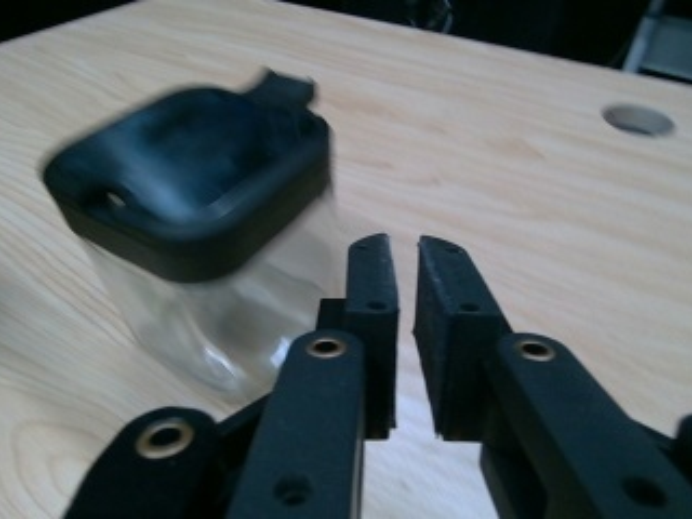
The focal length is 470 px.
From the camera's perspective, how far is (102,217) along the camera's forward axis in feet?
0.452

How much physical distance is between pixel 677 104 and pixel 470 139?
0.580ft

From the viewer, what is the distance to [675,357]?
0.191 m

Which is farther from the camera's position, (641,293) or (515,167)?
(515,167)

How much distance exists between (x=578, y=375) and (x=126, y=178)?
0.132 meters

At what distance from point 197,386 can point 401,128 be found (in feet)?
0.732

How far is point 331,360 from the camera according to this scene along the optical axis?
0.067 meters

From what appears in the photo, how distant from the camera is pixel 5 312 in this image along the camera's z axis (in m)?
0.220

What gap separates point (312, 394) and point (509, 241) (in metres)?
0.207

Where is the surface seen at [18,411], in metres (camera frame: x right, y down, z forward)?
(-0.125, 0.058, 0.184)

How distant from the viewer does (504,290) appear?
0.722 ft

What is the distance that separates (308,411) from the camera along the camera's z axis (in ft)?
0.187

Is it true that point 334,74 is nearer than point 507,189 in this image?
No

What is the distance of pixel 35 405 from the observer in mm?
185

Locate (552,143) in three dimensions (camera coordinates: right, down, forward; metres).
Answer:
(0.140, -0.078, 0.311)

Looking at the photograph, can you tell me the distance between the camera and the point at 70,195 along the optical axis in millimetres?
142

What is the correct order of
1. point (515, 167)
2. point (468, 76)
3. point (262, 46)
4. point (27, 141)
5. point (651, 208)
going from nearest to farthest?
1. point (651, 208)
2. point (515, 167)
3. point (27, 141)
4. point (468, 76)
5. point (262, 46)
